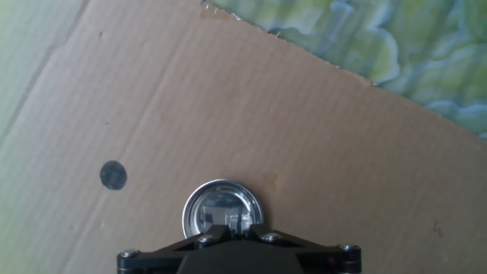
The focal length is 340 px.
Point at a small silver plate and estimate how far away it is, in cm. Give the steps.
Location: (222, 204)
Opposite edges: (184, 209), (259, 204)
Span in pixels = √((259 - 184)² + (209 - 204)²) = 75 px
Physical span ≈ 5.7 cm
Depth = focal length · physical span / span in pixels = 340 · 5.7 / 75 = 25.8 cm
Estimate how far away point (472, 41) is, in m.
0.281
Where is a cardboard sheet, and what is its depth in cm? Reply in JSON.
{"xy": [166, 93], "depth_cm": 27.0}
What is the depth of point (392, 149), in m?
0.272
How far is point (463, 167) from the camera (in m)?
0.274
